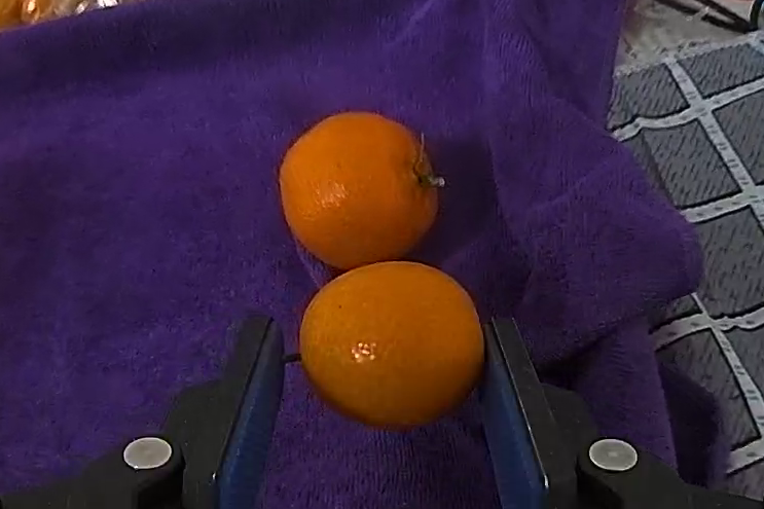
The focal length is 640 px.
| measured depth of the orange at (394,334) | 4.0 in |
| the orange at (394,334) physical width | 1.3 in |
